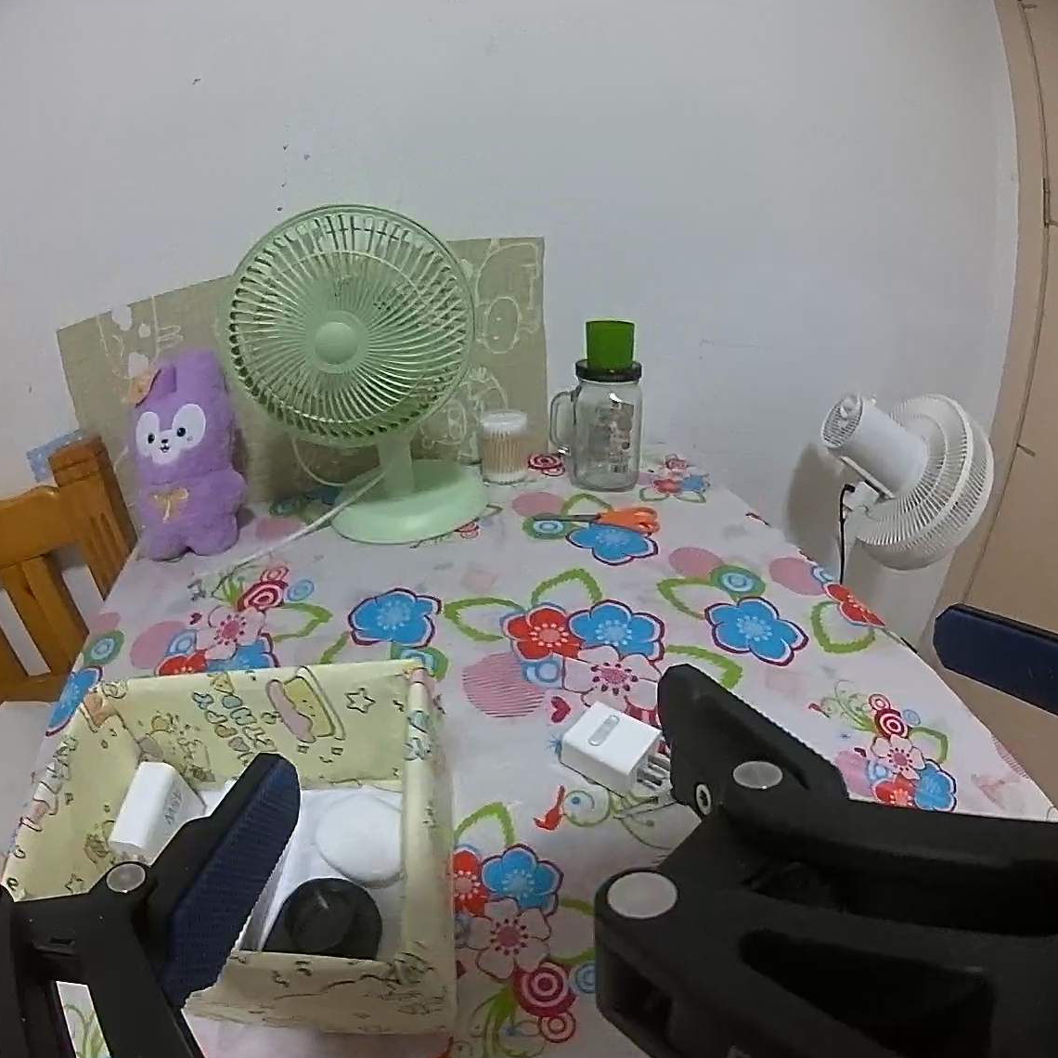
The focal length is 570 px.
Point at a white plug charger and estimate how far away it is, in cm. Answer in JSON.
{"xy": [616, 750], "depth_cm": 30.6}
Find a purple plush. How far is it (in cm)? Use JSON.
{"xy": [188, 483], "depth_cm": 51.9}
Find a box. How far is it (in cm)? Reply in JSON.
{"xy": [354, 725], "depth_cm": 27.7}
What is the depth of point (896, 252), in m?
0.66
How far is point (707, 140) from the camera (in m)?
0.52
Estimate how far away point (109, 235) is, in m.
0.42
